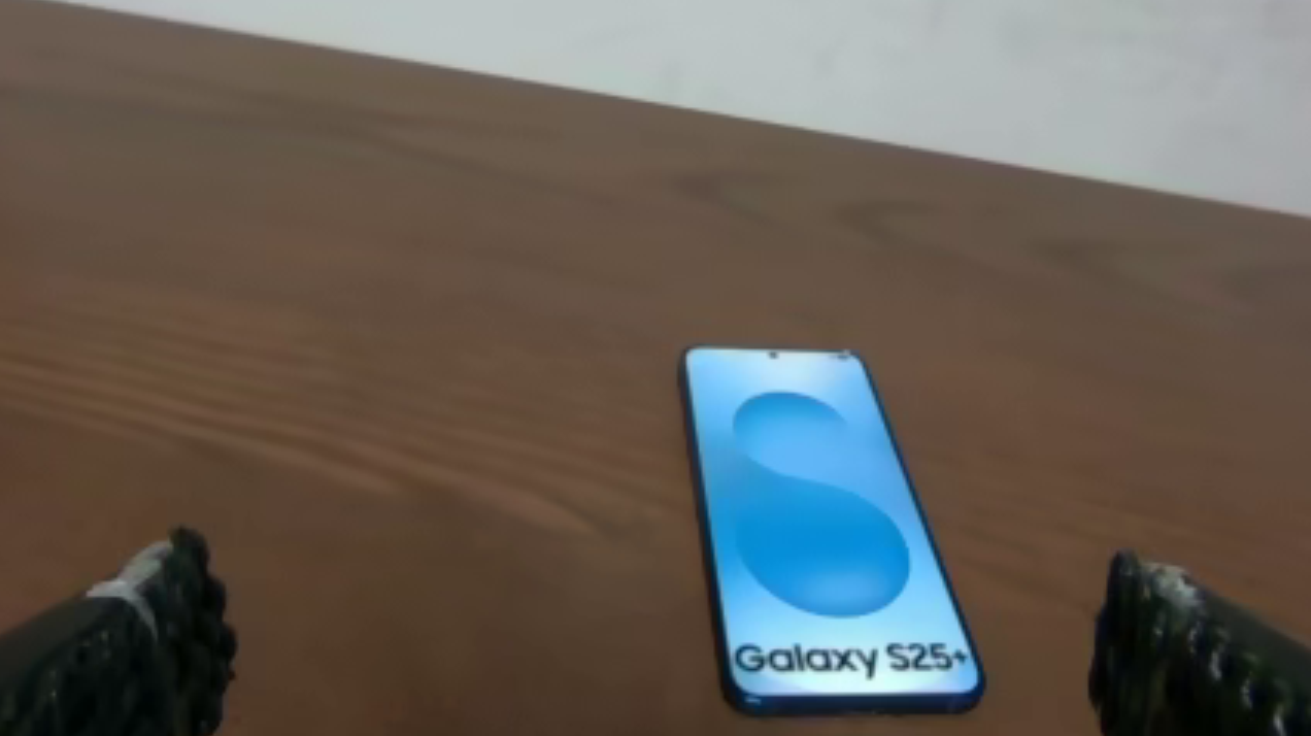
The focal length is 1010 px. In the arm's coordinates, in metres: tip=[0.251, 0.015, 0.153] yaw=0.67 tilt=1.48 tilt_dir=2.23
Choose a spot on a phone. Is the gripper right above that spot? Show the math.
Phone: at (842, 635)
Where the gripper would land: below the picture
Error right in the picture ~ 0.069 m
Error up in the picture ~ 0.128 m
Picture right, in the arm's axes = (cos(yaw), sin(yaw)) = (cos(0.67), sin(0.67)) = (0.784, 0.621)
Picture up, in the arm's axes = (-sin(yaw), cos(yaw)) = (-0.621, 0.784)
Move = error right * picture right + error up * picture up = 0.069 * (0.784, 0.621) + 0.128 * (-0.621, 0.784) = (-0.025, 0.143) m
Goal = tip + move = (0.251, 0.015) + (-0.025, 0.143) = (0.226, 0.158) m
Length of the move = sqrt((-0.025)**2 + 0.143**2) = 0.145 m
Lined up (within 0.02 m)? 0.145 >= 0.02, so no
